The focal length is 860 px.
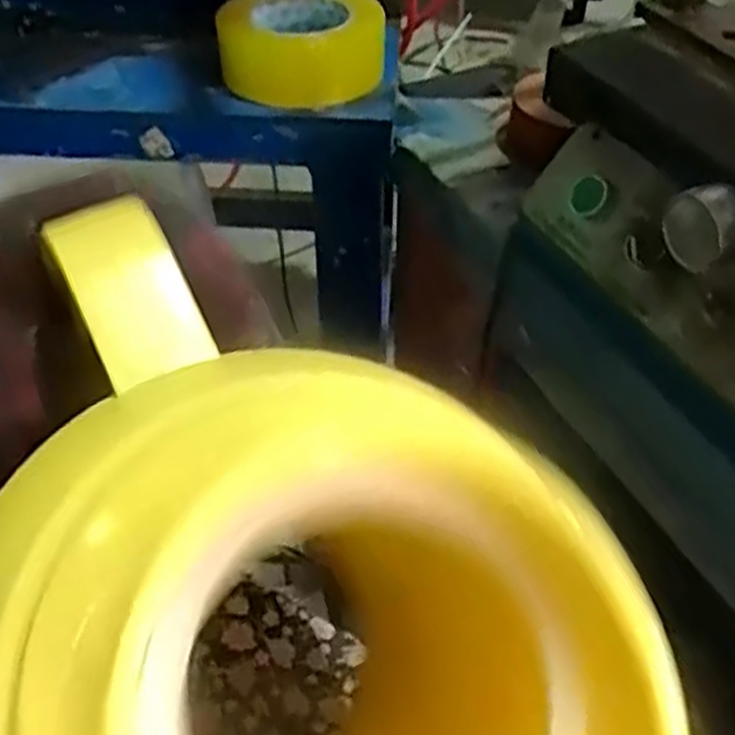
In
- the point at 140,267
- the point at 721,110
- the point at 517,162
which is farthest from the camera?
the point at 517,162

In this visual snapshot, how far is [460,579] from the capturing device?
126 mm

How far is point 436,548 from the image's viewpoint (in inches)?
4.91

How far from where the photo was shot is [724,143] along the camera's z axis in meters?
0.452

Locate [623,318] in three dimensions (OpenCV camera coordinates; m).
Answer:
(0.166, -0.032, 0.557)

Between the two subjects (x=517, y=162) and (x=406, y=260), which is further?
(x=406, y=260)

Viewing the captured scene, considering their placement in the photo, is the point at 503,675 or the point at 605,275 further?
the point at 605,275

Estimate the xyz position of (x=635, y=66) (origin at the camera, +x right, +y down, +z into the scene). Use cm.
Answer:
(15.5, -17.4, 49.4)

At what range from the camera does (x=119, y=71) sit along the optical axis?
2.158 feet

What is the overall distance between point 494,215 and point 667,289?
6.82 inches

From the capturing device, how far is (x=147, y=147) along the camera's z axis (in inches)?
25.26

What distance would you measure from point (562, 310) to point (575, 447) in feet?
0.559

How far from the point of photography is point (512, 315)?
668mm

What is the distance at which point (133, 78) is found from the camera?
2.181ft

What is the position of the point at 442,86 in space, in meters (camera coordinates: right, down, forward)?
(0.070, -0.263, 0.799)

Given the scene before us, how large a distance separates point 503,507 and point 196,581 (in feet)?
0.141

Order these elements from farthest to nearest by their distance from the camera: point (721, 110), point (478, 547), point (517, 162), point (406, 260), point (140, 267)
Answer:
1. point (406, 260)
2. point (517, 162)
3. point (721, 110)
4. point (140, 267)
5. point (478, 547)

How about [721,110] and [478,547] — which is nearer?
[478,547]

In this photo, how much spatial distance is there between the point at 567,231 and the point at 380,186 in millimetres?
179

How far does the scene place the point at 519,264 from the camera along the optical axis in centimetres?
64.5

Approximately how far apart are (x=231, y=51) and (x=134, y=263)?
47.7 cm

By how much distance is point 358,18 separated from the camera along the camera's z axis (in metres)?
0.647

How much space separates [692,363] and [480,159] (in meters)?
0.284
